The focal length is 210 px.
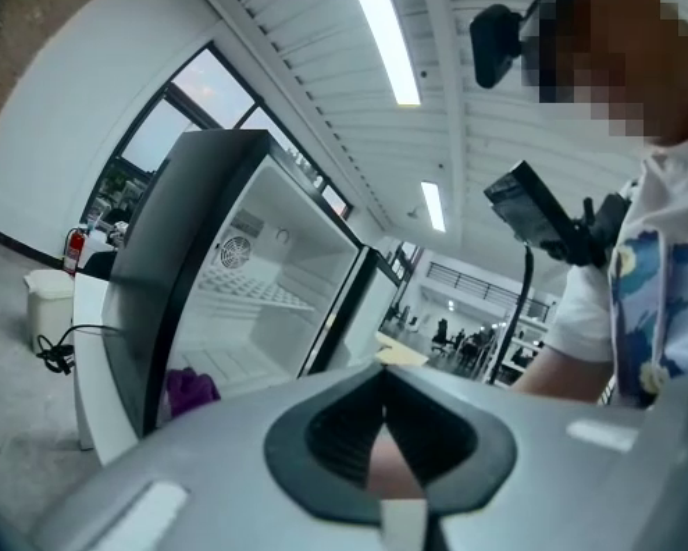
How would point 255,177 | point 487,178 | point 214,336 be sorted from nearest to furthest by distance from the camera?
point 255,177 → point 214,336 → point 487,178

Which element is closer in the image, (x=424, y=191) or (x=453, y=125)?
(x=453, y=125)

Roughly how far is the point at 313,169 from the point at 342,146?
60.4cm

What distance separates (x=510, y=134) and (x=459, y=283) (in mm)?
3387

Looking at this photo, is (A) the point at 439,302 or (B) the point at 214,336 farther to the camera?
(A) the point at 439,302

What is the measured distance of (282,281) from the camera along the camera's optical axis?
0.582m

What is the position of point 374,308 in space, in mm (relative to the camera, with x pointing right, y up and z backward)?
(95, -104, -655)

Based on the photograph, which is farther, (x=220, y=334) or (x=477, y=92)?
(x=477, y=92)

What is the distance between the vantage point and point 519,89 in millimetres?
805

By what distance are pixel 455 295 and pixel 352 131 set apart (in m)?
3.643

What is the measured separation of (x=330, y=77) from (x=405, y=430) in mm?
2505

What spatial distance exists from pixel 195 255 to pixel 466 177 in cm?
254.2

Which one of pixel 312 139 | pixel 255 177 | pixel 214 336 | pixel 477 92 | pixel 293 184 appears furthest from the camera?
pixel 312 139

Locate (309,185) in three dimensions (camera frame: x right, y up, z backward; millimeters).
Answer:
(-54, 133, -300)

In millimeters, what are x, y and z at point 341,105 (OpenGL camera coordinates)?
(-88, 1853, -1916)

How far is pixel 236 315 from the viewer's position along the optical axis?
55.9 centimetres

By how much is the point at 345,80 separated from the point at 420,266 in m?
3.732

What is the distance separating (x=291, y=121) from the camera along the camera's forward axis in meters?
2.242

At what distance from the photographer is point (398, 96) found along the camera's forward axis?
1163mm

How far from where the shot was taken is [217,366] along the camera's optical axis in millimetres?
449

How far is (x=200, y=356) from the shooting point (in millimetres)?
448

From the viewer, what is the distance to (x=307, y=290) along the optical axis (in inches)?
21.68

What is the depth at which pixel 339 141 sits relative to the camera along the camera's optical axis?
2589 mm
